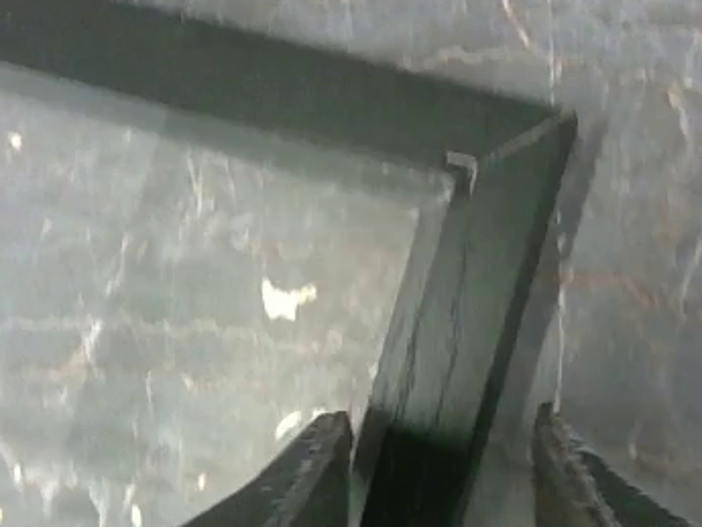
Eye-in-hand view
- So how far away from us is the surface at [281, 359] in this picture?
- 16.5 cm or so.
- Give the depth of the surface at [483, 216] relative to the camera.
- Somewhere near 14.9 cm.
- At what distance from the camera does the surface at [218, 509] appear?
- Approximately 10.1 cm.
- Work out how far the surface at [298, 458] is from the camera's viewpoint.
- It's about 11.8 cm away.
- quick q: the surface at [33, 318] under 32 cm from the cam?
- yes
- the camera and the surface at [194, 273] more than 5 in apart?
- yes
